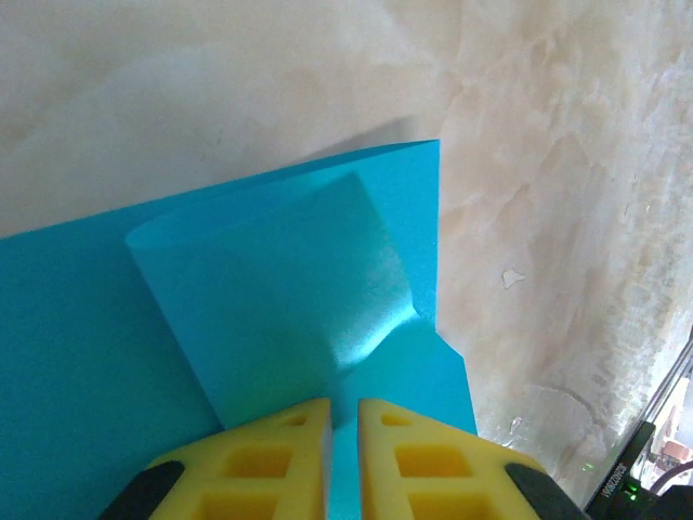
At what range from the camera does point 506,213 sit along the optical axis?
12.9 cm

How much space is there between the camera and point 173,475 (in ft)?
0.20

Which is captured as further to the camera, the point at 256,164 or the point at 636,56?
the point at 636,56

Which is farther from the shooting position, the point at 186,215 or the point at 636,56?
the point at 636,56

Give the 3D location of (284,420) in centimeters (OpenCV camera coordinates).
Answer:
(-1.0, 2.9, 7.9)

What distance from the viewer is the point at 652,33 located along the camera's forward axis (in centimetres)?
17.7

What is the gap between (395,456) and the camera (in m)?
0.07

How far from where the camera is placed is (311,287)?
0.08m

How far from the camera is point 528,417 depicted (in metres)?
0.18

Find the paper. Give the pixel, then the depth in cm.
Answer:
(272, 326), 7.6 cm

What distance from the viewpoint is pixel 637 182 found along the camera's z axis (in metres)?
0.21

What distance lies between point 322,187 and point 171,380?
0.132ft

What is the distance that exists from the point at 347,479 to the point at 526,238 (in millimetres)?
95

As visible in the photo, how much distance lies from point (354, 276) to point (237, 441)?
0.04 meters

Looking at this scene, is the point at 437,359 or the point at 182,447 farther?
the point at 437,359

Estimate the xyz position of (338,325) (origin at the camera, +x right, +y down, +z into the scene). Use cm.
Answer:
(0.0, 1.2, 8.6)

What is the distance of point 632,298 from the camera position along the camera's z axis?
0.26 m
